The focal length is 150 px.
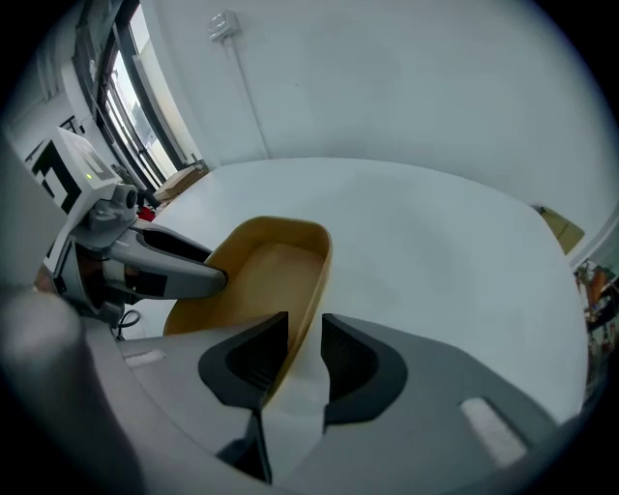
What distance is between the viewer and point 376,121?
29.5cm

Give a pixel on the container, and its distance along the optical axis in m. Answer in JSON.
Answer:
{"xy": [272, 266], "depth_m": 0.152}

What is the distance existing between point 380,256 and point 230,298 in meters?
0.175

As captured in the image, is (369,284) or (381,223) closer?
(369,284)

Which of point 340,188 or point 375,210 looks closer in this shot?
point 375,210

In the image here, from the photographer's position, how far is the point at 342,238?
0.615ft

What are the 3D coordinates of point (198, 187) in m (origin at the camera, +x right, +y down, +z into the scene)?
(-0.422, -0.216, 0.466)

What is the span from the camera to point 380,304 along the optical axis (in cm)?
12.8

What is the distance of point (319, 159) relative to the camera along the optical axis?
0.370 meters

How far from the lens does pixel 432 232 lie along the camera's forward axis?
0.162m

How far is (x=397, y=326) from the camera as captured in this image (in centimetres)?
11.1

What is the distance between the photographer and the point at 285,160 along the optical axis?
40.9 cm

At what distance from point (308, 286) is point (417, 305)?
0.361ft

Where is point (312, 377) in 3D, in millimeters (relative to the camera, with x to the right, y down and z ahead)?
(4, 114, 98)

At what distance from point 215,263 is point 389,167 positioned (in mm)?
367

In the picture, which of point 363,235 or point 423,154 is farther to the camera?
point 423,154

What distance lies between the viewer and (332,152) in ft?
1.342

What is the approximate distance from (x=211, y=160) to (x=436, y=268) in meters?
0.844
